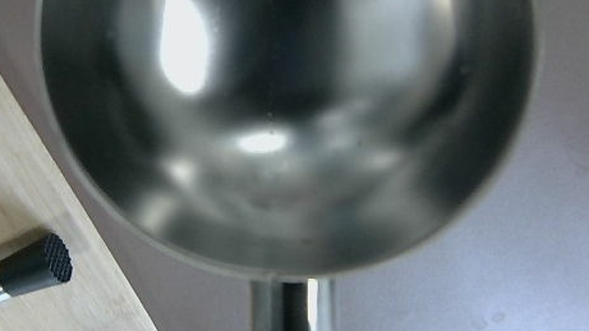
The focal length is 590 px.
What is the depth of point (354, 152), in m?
0.134
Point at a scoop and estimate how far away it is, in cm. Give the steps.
Location: (289, 37)
Opposite edges: (54, 113), (520, 113)
Size in the image = 520 - 54 = 466 px
Physical size ≈ 10.9 cm
Depth = focal length * physical size / size in the image = 590 * 10.9 / 466 = 13.8 cm
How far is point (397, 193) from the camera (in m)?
0.133
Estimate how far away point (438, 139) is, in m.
0.137
